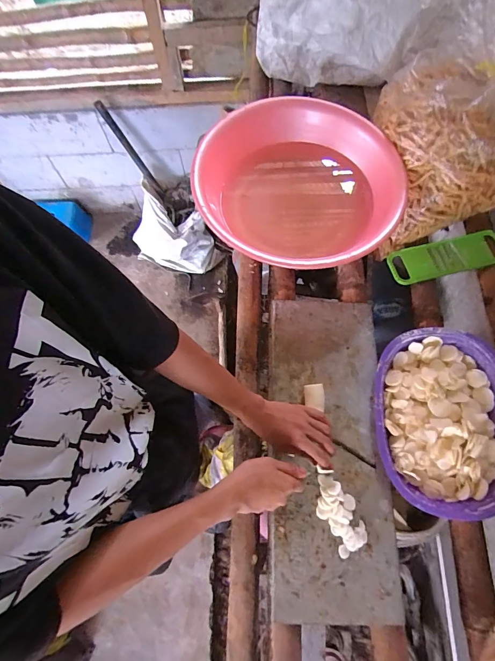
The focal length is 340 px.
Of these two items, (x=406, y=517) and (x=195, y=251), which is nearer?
(x=406, y=517)

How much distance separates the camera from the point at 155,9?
1.07 meters

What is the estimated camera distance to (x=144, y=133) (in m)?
1.39

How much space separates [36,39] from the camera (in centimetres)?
116.9

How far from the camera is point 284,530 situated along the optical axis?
54.7 centimetres

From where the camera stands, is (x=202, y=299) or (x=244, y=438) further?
(x=202, y=299)

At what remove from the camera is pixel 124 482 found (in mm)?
371

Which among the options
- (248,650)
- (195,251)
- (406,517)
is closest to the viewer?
(248,650)

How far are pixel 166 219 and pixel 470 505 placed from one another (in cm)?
145.5

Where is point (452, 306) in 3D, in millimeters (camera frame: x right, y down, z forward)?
(651, -76, 1068)

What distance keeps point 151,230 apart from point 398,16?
1174 millimetres

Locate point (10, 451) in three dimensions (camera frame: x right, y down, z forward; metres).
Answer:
(-0.165, 0.084, 0.234)

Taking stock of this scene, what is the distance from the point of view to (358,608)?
0.52 metres

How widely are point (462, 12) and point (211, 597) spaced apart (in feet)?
6.11

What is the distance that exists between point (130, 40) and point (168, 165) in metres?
0.44

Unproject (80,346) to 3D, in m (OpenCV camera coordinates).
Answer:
(-0.161, 0.016, 0.325)

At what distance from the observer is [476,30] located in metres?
0.66

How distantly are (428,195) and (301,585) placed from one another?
734 millimetres

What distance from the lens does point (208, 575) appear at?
1299 mm

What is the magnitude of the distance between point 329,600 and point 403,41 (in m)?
1.12

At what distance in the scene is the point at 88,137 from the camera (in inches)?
55.47

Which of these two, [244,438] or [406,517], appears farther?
[406,517]

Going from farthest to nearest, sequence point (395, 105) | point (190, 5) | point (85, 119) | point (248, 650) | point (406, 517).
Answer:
point (85, 119) > point (190, 5) > point (406, 517) > point (395, 105) > point (248, 650)
